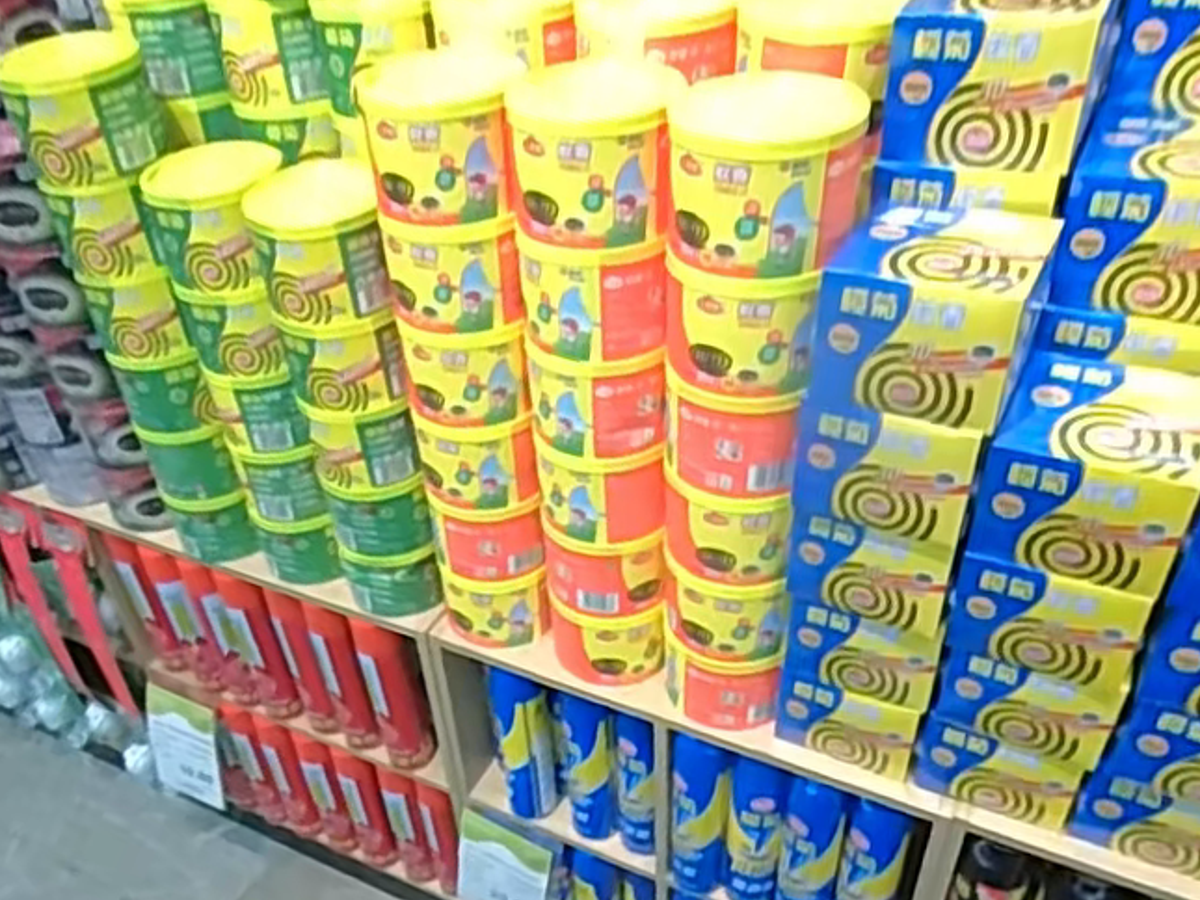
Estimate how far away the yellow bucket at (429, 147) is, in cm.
89.9
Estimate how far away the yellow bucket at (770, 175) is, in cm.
76.9
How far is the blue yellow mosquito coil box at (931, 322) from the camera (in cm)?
76.8
